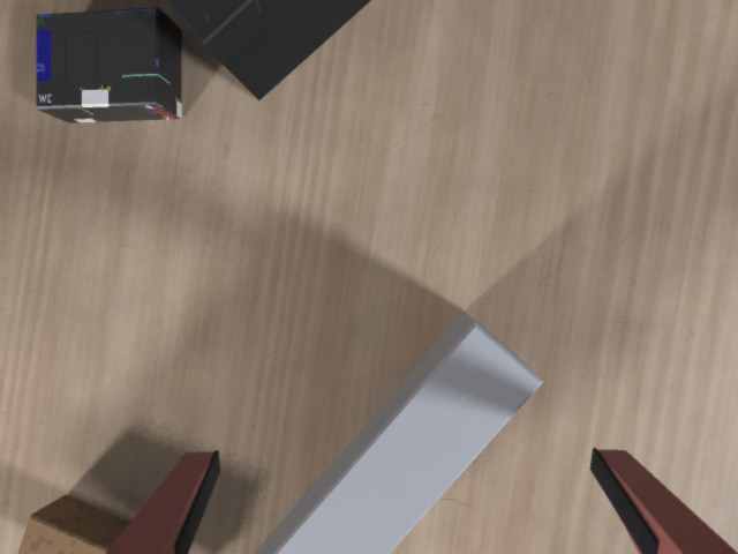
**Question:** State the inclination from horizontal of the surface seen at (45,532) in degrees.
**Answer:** 1

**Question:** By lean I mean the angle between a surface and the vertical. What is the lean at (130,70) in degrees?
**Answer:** 90

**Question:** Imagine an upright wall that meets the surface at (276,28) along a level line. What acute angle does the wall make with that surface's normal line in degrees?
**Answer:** 90

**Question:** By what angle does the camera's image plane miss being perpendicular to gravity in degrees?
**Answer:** 7

